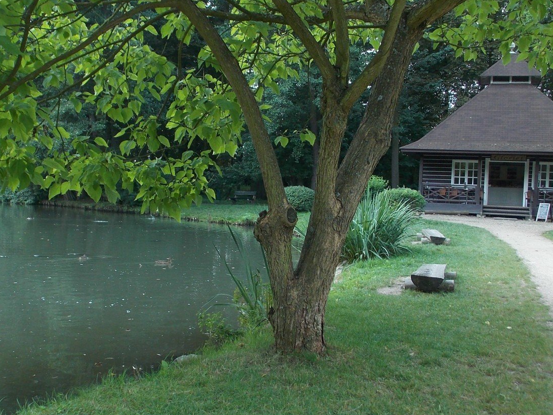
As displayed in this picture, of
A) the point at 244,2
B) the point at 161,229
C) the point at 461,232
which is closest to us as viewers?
the point at 244,2

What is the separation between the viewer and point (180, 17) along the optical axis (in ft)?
20.3

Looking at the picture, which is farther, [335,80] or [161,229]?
[161,229]

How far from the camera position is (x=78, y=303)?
36.4 feet

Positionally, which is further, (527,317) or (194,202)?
(527,317)

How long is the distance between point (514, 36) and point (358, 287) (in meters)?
4.76

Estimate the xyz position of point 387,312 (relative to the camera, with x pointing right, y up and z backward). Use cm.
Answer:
(136, -129, -798)

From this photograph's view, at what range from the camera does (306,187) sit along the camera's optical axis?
27.2 meters

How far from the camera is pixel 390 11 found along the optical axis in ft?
19.7

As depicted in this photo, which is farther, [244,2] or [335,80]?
[244,2]

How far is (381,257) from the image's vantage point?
1326 cm

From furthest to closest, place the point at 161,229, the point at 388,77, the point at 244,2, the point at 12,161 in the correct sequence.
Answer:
1. the point at 161,229
2. the point at 244,2
3. the point at 388,77
4. the point at 12,161

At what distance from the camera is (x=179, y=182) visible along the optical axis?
6.33m

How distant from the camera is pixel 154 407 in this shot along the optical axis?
494 centimetres

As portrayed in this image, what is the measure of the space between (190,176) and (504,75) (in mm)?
25174

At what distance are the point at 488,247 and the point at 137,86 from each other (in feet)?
35.4

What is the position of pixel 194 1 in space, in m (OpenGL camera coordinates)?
(-0.73, 1.82, -5.85)

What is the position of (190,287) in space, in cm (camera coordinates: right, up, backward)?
(-166, -155, -1260)

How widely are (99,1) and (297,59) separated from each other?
280 cm

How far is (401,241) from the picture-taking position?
14010mm

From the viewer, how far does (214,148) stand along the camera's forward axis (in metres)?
5.95

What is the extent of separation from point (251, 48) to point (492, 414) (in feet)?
13.8

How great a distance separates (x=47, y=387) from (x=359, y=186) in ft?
12.9
